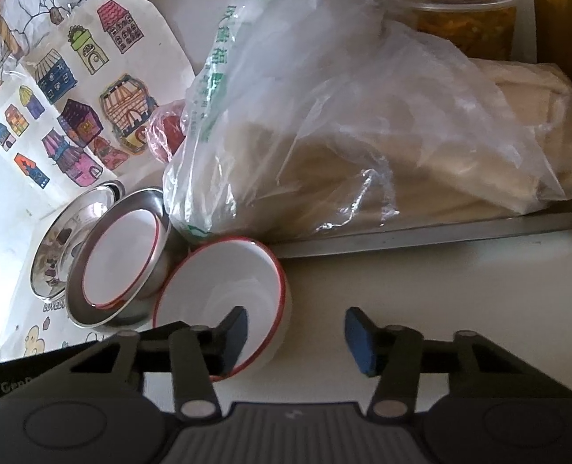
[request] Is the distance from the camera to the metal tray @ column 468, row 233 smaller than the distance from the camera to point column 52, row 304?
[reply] Yes
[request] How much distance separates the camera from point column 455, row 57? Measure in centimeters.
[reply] Its depth is about 14.7 cm.
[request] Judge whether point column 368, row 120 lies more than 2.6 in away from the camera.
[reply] Yes
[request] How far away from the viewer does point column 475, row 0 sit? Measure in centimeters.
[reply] 15.9 cm.
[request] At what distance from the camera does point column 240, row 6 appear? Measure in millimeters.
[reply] 124 mm or so.
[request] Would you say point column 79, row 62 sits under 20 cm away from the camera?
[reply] No
